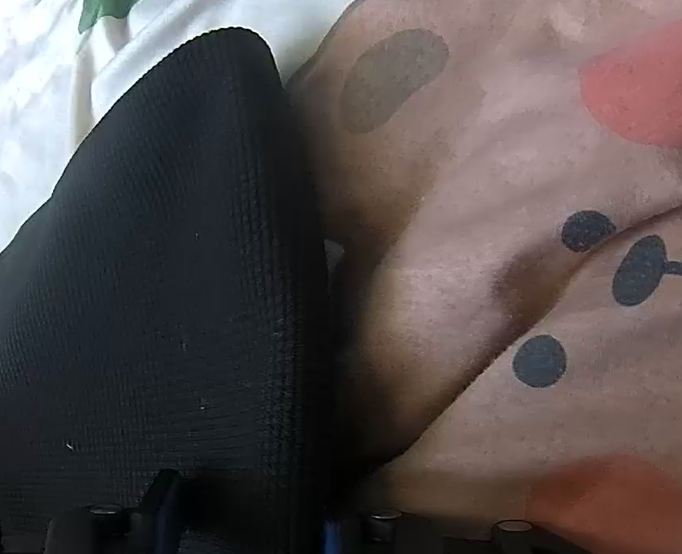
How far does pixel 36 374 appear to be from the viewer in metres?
0.166

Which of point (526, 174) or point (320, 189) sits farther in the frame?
point (320, 189)

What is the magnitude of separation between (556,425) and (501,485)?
0.057ft

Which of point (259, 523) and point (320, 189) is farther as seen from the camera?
point (320, 189)

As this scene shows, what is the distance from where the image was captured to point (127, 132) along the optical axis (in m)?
0.158

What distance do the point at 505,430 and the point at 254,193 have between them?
0.073m

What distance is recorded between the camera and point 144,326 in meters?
0.141

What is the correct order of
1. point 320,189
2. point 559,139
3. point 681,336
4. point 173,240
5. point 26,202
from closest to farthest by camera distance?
point 681,336 < point 559,139 < point 173,240 < point 320,189 < point 26,202

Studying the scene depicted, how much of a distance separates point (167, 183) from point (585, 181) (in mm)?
98

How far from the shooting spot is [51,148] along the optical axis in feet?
0.952

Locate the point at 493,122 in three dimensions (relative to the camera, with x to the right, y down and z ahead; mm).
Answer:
(36, -36, 133)

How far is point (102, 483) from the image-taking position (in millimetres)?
141

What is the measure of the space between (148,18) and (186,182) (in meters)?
0.150

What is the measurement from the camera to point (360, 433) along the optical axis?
0.138m

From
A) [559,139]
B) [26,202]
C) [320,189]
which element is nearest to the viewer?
[559,139]

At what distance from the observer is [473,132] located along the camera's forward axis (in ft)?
0.450

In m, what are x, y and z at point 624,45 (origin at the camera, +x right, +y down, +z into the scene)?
(0.063, -0.051, 0.112)

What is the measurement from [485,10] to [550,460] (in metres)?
0.107

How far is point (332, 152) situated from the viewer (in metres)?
0.163

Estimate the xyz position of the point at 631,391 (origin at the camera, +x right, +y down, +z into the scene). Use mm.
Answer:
(55, 20, 101)

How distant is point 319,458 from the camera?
11.2 centimetres

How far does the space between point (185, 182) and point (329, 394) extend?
0.063 m
